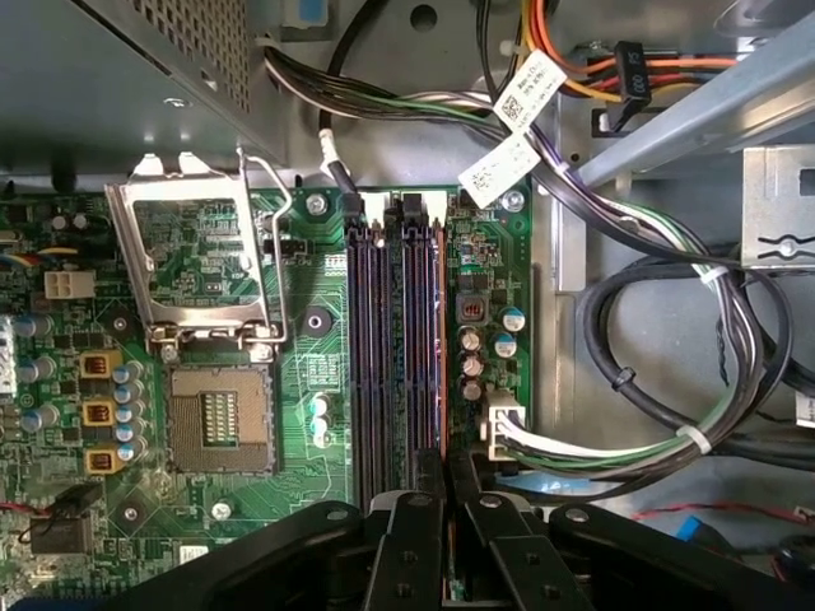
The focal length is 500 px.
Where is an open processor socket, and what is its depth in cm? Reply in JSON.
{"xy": [224, 414], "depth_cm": 19.2}
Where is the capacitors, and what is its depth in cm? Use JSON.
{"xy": [471, 340], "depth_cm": 17.7}
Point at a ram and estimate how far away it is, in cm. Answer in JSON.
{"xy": [441, 343], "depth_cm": 17.8}
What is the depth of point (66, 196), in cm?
18.7
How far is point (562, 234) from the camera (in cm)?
19.0
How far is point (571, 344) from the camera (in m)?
0.20
